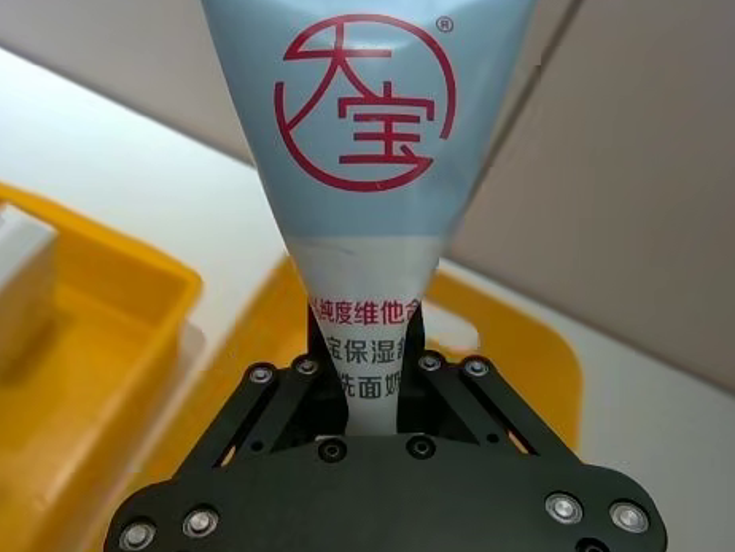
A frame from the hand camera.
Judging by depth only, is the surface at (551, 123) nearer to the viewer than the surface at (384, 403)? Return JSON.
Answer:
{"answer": false}
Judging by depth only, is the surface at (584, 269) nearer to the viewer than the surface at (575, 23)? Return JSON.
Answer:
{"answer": false}
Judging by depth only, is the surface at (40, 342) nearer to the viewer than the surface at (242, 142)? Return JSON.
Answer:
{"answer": true}
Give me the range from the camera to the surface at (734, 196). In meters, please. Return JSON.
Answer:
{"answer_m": 0.431}
